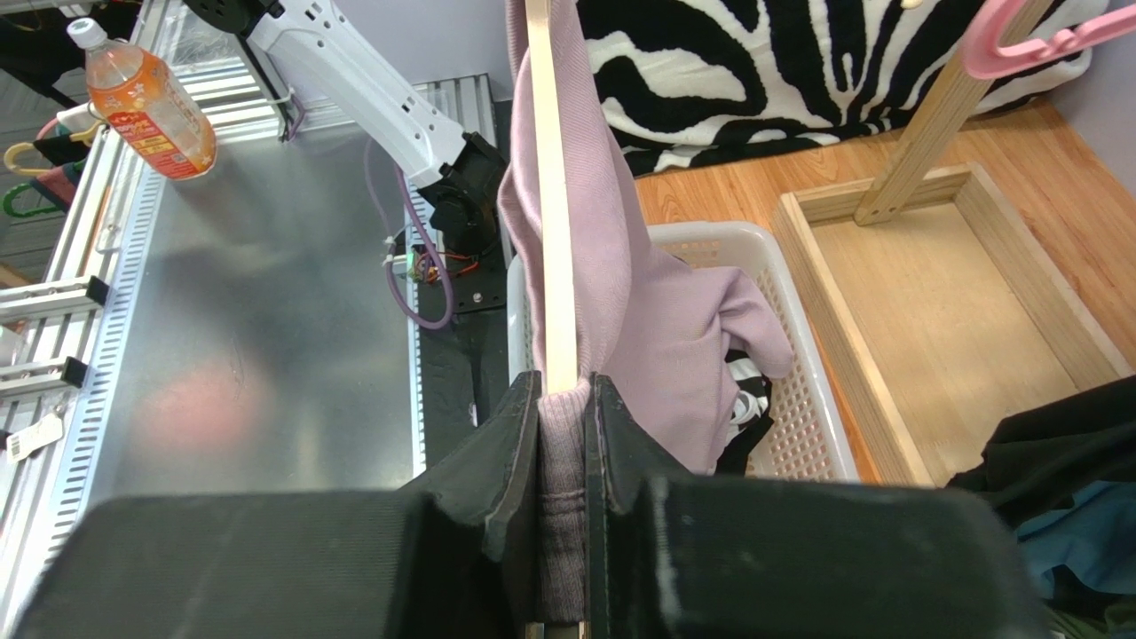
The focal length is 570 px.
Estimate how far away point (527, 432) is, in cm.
10.2
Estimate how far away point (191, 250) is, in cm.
73.3
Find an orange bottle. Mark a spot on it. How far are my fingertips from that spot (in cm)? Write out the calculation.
Where the fingertips would meet: pixel (558, 383), depth ≈ 14.9 cm
Orange bottle: pixel (144, 103), depth ≈ 69.0 cm
Forward = object depth - fingertip depth = 69.0 - 14.9 = 54.1 cm
Right of the fingertips ≈ -50.7 cm
Down from the fingertips ≈ -27.8 cm
Total distance = √(forward² + right² + down²) = √(54.1² + (-50.7)² + (-27.8)²) = 79.2 cm
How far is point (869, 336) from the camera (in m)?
0.611
